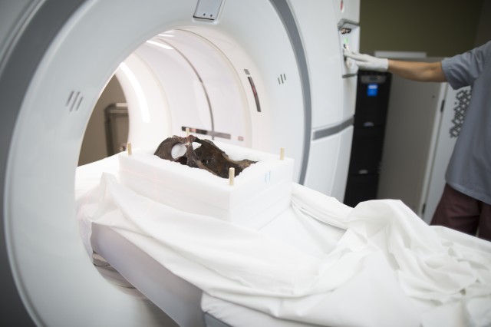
The fossil bone is it farther from camera than the black equipment cabinet?
no
Compute the norm of the vector from the fossil bone located at x=201, y=156 to the white foam block located at x=212, y=188. Answer in m.
About 0.22 meters, straight-line.
how far the black equipment cabinet located at x=367, y=137 from the white latex glove located at x=367, y=61
Answer in m.
Looks like 0.46 meters.
